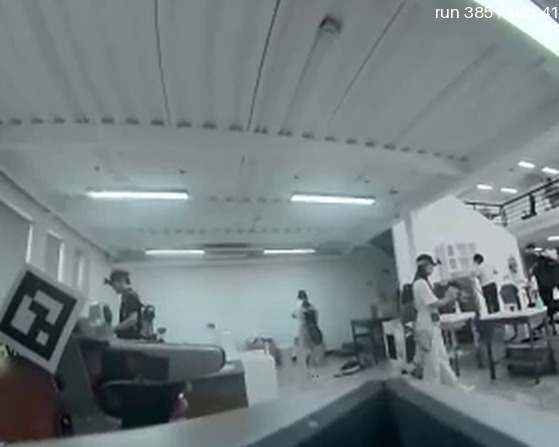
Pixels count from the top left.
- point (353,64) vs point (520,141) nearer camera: point (353,64)
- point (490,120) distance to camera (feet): 8
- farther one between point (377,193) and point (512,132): point (377,193)
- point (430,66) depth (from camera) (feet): 7
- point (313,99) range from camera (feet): 8
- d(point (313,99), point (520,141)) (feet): 8
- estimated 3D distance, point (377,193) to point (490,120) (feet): 8
